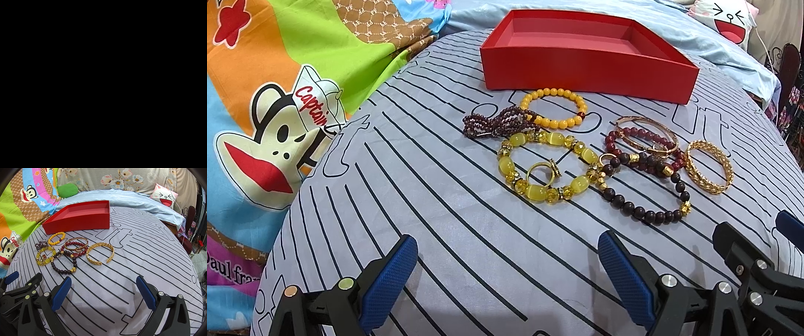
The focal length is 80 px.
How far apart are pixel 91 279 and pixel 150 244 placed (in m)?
0.168

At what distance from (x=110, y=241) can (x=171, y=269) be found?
0.164 metres

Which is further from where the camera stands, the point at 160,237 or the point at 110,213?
the point at 110,213

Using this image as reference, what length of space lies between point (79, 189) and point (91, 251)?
1.321m

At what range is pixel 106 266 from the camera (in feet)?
0.488

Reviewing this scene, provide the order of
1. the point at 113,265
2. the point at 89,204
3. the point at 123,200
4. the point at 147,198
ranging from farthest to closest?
the point at 147,198
the point at 123,200
the point at 89,204
the point at 113,265

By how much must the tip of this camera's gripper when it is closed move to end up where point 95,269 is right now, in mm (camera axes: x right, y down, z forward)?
(-17, -10, 16)

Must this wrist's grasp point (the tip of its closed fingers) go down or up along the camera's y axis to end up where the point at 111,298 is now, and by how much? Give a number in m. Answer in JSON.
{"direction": "down", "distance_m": 0.030}

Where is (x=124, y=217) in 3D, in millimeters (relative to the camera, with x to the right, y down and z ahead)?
(87, -157, 296)

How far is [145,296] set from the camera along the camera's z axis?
7.6 centimetres

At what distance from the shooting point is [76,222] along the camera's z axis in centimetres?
21.2

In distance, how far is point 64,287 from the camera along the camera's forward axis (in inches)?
3.44

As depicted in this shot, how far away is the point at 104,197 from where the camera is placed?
52.6 centimetres

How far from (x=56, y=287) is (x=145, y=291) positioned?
105mm

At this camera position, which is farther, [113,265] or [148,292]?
[113,265]

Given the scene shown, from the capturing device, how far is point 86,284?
12.6 centimetres

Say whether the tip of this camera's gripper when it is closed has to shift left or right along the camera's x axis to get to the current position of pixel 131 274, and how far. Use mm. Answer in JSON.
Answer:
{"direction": "right", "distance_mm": 47}

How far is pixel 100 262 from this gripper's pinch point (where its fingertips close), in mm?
32

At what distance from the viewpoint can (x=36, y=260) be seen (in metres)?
0.158

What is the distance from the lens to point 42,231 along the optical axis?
0.273m

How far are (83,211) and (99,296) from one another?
1.319ft

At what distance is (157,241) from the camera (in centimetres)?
18.9

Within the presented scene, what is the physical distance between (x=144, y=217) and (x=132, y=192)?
3.243ft

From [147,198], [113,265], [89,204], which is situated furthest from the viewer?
[147,198]

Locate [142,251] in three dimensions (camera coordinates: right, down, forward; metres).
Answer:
(0.088, -0.007, 0.167)

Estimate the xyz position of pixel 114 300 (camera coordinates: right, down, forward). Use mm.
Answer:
(16, 68, 107)
